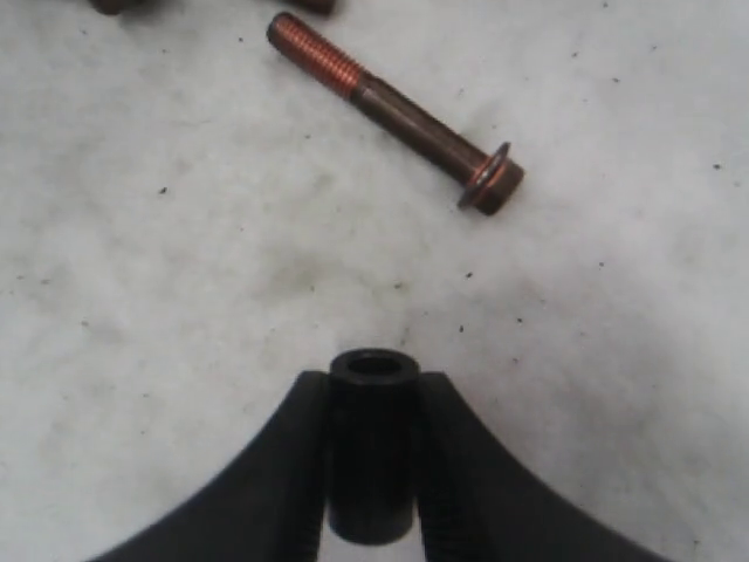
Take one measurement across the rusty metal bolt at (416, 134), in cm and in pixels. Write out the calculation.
Actual span ≈ 7.2 cm
Opposite edges: (280, 54), (513, 192)
Apparent span = √((513 - 280)² + (192 - 54)²) = 271 px
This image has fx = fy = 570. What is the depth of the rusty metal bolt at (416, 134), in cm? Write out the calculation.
Distance = focal length · actual span / apparent span = 570 · 7.2 / 271 = 15.1 cm
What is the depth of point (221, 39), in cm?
15.6
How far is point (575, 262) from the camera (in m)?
0.164
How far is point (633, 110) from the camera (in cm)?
16.2
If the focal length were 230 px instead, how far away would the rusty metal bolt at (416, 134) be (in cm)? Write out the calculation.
Distance = focal length · actual span / apparent span = 230 · 7.2 / 271 = 6.1 cm
